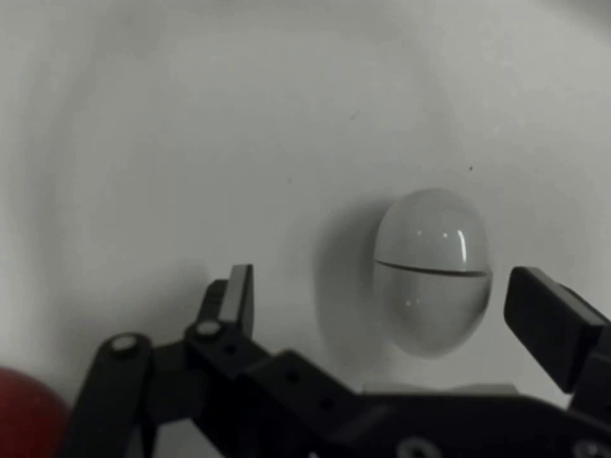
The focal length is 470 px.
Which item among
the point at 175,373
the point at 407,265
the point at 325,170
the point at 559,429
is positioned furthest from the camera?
the point at 325,170

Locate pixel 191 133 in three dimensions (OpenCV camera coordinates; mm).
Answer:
(-43, -36, 173)

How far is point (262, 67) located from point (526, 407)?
13.9 centimetres

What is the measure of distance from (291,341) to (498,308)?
8.8cm

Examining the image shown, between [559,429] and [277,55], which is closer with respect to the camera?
[559,429]

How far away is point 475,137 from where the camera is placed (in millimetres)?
189

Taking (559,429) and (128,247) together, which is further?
(128,247)

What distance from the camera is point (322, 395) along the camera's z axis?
0.087 m

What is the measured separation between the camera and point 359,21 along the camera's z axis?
0.178 meters

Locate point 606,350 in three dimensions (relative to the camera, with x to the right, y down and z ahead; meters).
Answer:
(0.070, 0.028, 0.110)

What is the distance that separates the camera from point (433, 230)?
16.0 cm

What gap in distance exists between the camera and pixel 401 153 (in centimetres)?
18.5

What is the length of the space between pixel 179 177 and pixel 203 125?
2.2cm

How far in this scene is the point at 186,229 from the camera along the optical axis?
17.6 centimetres

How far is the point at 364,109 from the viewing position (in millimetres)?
181

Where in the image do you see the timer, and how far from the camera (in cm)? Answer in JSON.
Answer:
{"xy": [433, 306], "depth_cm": 15.7}

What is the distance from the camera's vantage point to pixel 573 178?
0.644 feet

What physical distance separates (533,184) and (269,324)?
0.398ft
